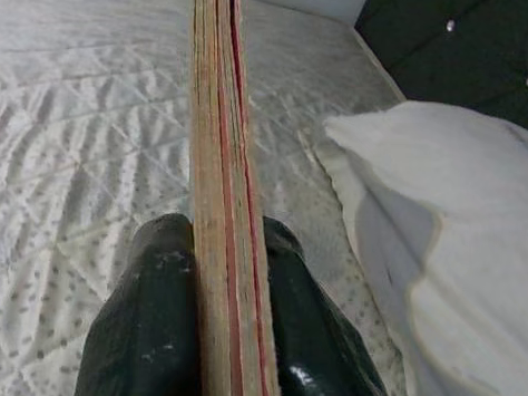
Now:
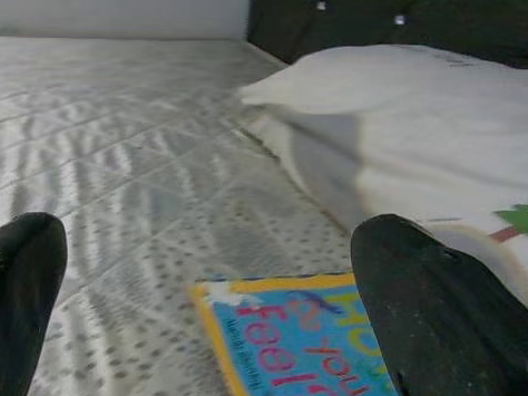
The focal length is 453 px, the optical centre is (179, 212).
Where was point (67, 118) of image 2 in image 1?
[144, 90]
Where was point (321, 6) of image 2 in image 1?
[449, 26]
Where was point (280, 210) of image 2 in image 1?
[324, 272]
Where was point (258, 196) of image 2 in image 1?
[308, 248]
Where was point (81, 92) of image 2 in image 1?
[166, 56]
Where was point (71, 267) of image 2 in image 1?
[107, 289]
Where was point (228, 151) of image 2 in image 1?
[294, 178]
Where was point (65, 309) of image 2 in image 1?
hidden
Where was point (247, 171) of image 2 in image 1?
[306, 211]
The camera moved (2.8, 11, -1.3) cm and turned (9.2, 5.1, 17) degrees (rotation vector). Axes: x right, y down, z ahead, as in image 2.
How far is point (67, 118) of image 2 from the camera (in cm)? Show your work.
In image 1: (144, 90)
Lens distortion: small
Corrected for the turn = (144, 90) rotated by (-9.2, -5.1, -17) degrees = (82, 184)
Disparity in y = 184 - 118 = 66 px
Pixels from centre = 184 - 212 = -28 px
Depth = (focal length * move down - pixels from centre * move ahead) / disparity = (453 * 11 - (-28) * (-1.3)) / 66 = (4983 - 36.4) / 66 = 4946.6 / 66 = 74.9 cm
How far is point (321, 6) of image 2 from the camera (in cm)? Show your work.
In image 1: (449, 26)
Lens distortion: small
Corrected for the turn = (449, 26) rotated by (-9.2, -5.1, -17) degrees = (335, 54)
Disparity in y = 54 - 6 = 48 px
Pixels from centre = 54 - 212 = -158 px
Depth = (focal length * move down - pixels from centre * move ahead) / disparity = (453 * 11 - (-158) * (-1.3)) / 48 = (4983 - 205.4) / 48 = 4777.6 / 48 = 99.5 cm
